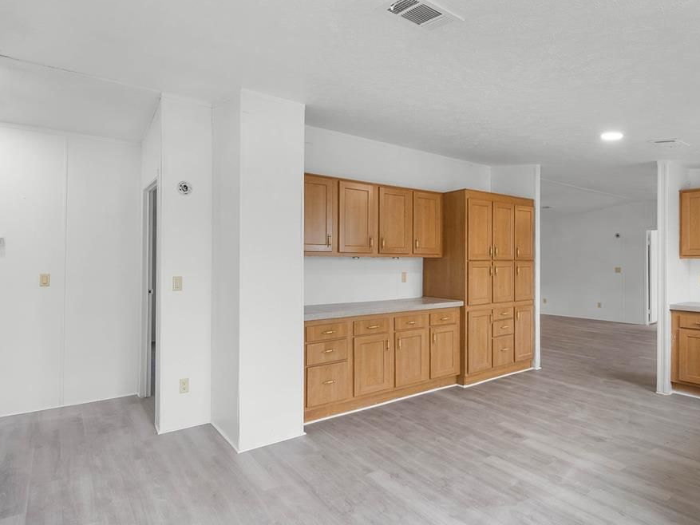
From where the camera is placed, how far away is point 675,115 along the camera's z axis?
3.40 metres

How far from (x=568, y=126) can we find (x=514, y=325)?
7.82ft

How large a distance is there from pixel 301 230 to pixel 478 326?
242 cm

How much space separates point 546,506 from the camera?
2.44m

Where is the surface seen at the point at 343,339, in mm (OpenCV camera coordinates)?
(-51, 657, 3791)

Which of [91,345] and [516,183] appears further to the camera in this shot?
[516,183]

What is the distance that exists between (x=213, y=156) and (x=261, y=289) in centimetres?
119

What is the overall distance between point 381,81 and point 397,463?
2.55 meters

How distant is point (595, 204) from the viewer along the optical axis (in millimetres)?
8915

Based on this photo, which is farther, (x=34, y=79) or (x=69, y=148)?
(x=69, y=148)

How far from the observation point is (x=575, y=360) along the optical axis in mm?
5959

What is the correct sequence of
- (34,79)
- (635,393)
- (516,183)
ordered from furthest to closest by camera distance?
(516,183)
(635,393)
(34,79)

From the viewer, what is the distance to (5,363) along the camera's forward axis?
3.81m

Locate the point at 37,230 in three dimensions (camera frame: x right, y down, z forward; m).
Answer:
(-2.74, -0.28, 3.95)

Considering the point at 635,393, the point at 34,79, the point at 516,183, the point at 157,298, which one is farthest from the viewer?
the point at 516,183

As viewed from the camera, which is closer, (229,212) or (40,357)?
(229,212)

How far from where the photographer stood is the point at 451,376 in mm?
4716

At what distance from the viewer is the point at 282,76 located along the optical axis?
9.52 feet

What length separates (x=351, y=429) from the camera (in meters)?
3.54

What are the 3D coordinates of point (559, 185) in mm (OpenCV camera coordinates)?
(3243, -1194, 6806)

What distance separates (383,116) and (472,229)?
5.53 ft

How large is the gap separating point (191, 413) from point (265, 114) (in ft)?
7.85

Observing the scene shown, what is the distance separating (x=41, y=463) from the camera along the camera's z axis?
2.96 meters
